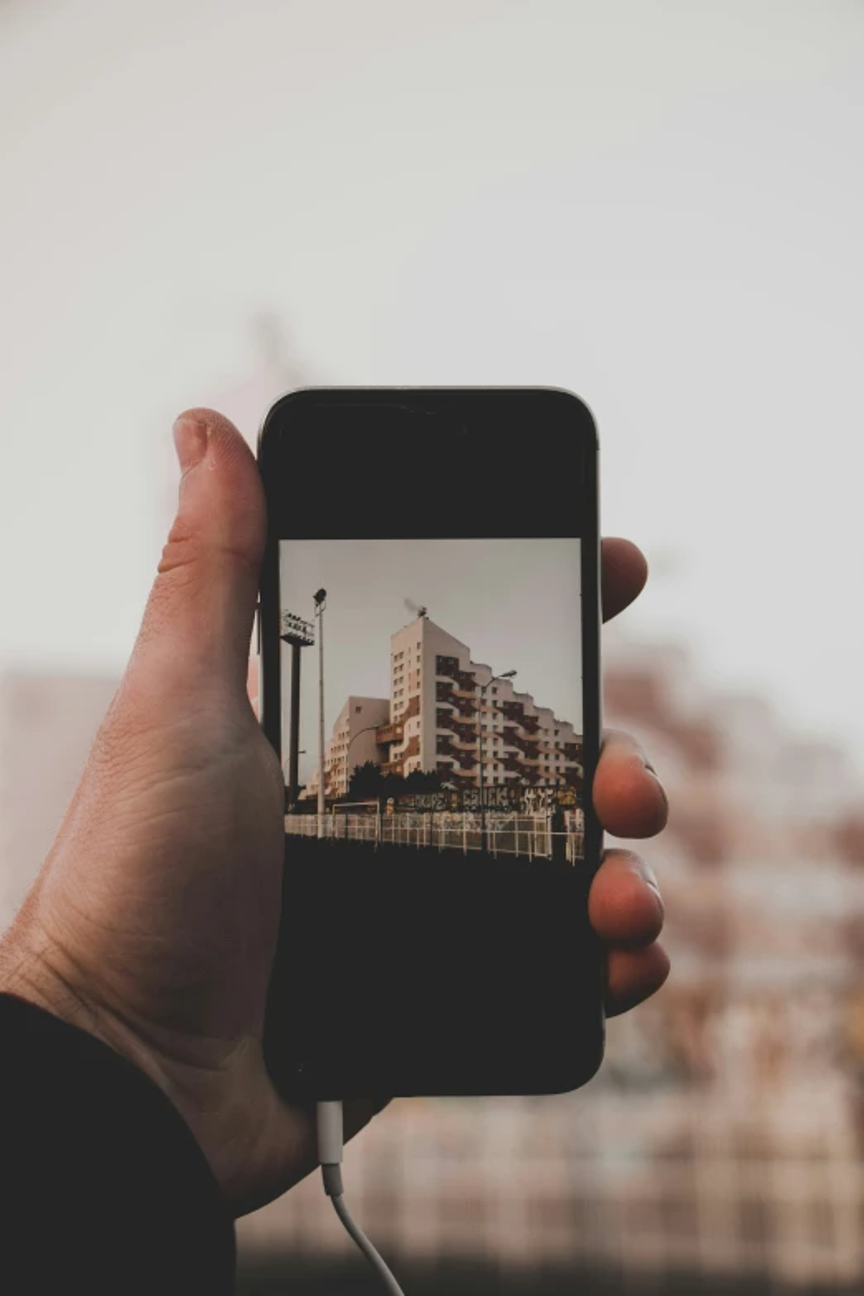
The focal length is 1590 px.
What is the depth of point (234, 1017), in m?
0.30
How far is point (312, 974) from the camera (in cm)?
29.6
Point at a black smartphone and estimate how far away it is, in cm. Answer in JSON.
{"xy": [432, 740], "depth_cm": 30.7}
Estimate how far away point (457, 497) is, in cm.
30.8
